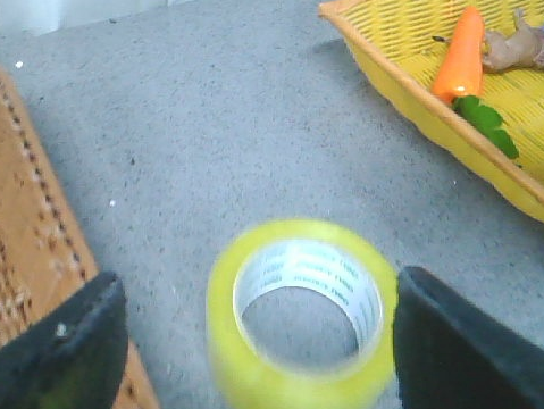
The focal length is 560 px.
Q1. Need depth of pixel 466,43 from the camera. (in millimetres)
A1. 487

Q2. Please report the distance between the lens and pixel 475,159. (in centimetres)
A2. 39.7

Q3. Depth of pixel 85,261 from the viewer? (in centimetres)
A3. 28.9

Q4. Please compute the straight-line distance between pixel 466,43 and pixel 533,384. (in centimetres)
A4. 46.6

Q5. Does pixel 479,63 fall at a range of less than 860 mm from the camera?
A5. yep

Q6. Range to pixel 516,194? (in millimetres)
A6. 381

